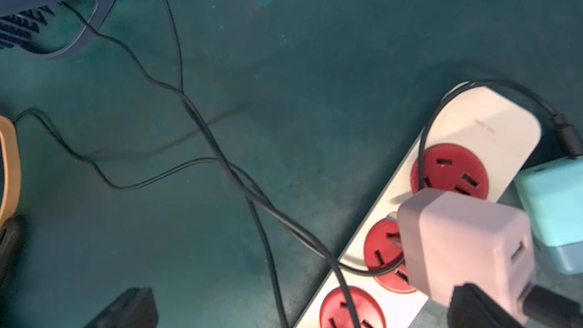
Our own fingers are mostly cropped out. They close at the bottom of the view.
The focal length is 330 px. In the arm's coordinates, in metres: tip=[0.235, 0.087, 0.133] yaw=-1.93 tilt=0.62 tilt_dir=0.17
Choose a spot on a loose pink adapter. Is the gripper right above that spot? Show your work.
Loose pink adapter: at (466, 247)
Spot straight below the gripper: (363, 228)
Offset right in the picture ≈ 0.048 m
Offset up in the picture ≈ 0.007 m, ignoring height (the point only appears below the landing spot because of the viewpoint)
Picture right, in the arm's axes = (cos(yaw), sin(yaw)) = (cos(-1.93), sin(-1.93)) = (-0.352, -0.936)
Picture up, in the arm's axes = (-sin(yaw), cos(yaw)) = (0.936, -0.352)
Move = offset right × picture right + offset up × picture up = 0.048 × (-0.352, -0.936) + 0.007 × (0.936, -0.352) = (-0.010, -0.047) m
New position = tip + move = (0.235, 0.087) + (-0.010, -0.047) = (0.225, 0.040) m
Length of the move = √((-0.010)² + (-0.047)²) = 0.048 m
Lined up (within 0.02 m)? 0.048 ≥ 0.02, so no
